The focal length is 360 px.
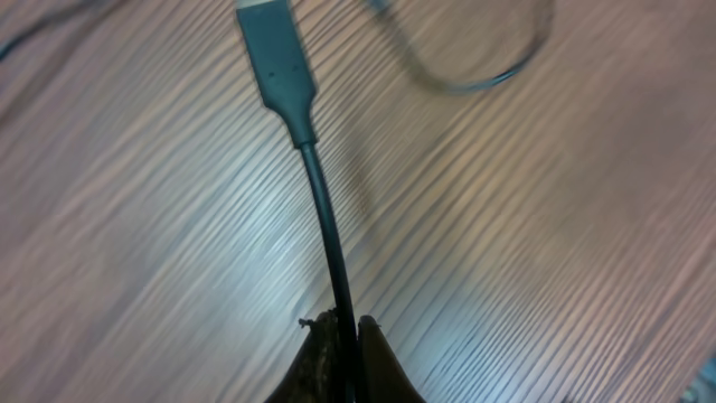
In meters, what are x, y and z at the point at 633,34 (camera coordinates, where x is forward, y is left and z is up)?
(0.282, -0.219, 0.130)

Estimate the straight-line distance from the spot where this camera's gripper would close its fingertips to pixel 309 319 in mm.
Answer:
165

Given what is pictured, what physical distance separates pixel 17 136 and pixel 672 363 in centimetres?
49.3

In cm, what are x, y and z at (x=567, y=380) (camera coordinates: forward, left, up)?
(26.2, -15.5, -13.2)

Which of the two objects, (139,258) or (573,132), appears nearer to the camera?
(139,258)

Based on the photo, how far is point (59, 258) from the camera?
0.24 meters

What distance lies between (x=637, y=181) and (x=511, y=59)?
134 millimetres

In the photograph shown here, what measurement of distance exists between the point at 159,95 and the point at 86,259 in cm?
12.0

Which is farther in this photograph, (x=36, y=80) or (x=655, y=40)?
(x=655, y=40)

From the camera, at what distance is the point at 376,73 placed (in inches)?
10.38

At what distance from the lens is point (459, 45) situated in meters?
0.27

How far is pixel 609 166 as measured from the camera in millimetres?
274

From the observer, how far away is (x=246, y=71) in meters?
0.26

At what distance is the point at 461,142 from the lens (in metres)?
0.27

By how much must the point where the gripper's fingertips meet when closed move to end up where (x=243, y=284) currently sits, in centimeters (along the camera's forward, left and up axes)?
(15.3, 7.6, -2.3)

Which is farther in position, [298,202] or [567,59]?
[567,59]

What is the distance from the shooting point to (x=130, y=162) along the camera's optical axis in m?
0.25

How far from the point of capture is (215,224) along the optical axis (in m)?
0.25

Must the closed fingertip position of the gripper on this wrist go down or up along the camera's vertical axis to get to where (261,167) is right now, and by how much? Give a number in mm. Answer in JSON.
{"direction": "up", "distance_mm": 57}

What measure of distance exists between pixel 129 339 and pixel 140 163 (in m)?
0.12

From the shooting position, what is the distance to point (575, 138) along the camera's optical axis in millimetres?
273

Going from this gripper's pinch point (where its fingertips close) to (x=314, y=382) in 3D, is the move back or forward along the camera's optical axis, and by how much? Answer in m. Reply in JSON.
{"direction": "back", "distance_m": 0.035}

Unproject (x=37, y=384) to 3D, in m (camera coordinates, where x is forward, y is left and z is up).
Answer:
(0.233, 0.205, -0.120)

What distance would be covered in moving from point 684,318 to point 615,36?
8.75 inches

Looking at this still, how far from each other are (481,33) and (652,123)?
15.1cm
